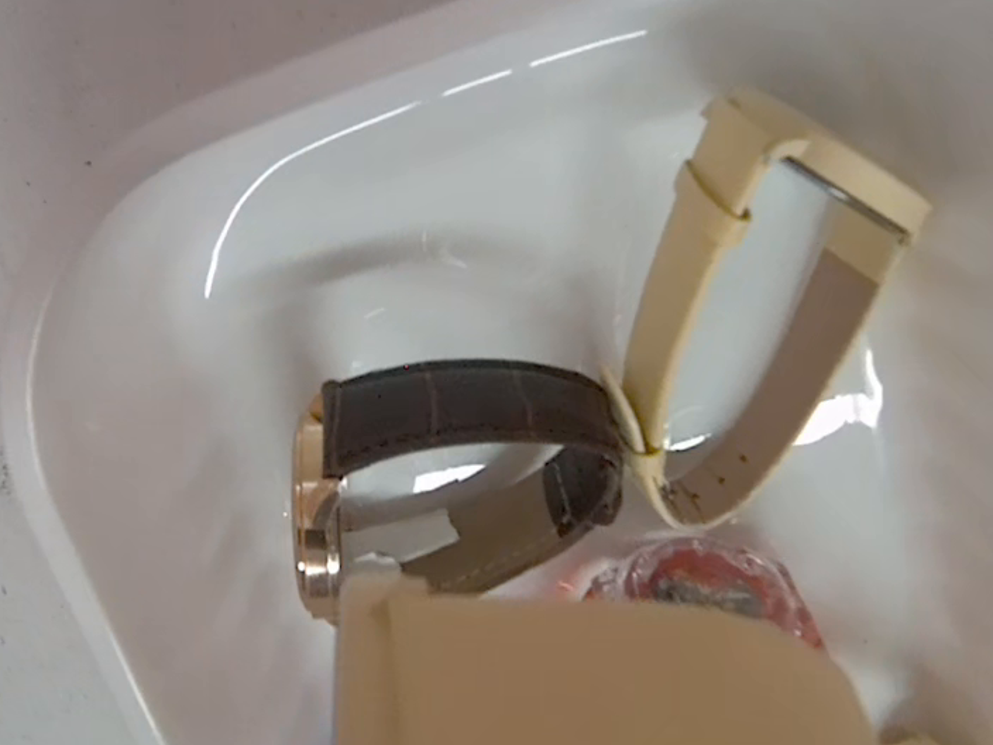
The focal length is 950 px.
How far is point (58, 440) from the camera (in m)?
0.148
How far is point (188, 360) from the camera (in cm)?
20.5
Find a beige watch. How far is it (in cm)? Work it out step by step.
Location: (753, 134)
Edges: (638, 473), (833, 136)
Apparent size = sqrt((833 - 638)^2 + (473 - 136)^2) = 389 px
True size: about 6.8 cm
Distance from the camera = focal length * true size / apparent size = 950 * 6.8 / 389 = 16.6 cm
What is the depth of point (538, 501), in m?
0.194
